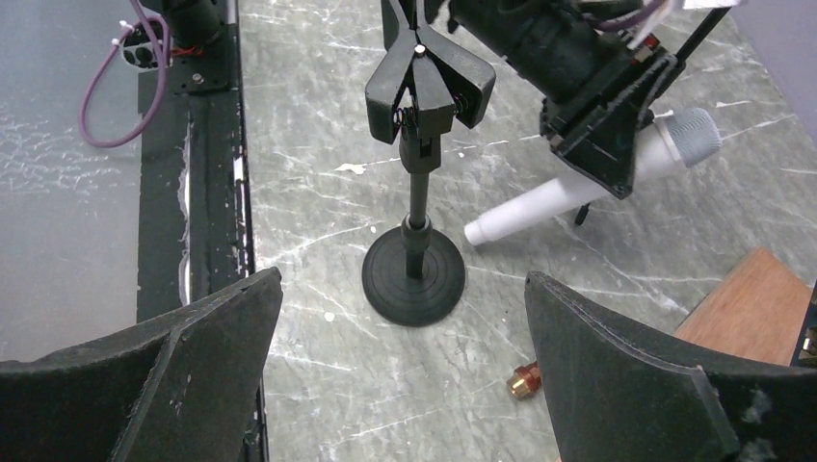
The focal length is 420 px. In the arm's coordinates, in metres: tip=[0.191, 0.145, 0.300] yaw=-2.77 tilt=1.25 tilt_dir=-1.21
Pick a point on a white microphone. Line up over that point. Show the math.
White microphone: at (679, 140)
Going straight down, the gripper lands at: (405, 357)
Offset right in the image ≈ 0.212 m
Offset up in the image ≈ 0.147 m
Image right, in the arm's axes = (cos(yaw), sin(yaw)) = (cos(-2.77), sin(-2.77)) = (-0.932, -0.363)
Image up, in the arm's axes = (-sin(yaw), cos(yaw)) = (0.363, -0.932)
Move = offset right · image right + offset up · image up = 0.212 · (-0.932, -0.363) + 0.147 · (0.363, -0.932) = (-0.144, -0.214) m
New position = tip + move = (0.191, 0.145) + (-0.144, -0.214) = (0.047, -0.069) m
Length of the move = √((-0.144)² + (-0.214)²) = 0.258 m
Lined up before moving (within 0.02 m)? 0.258 ≥ 0.02, so no
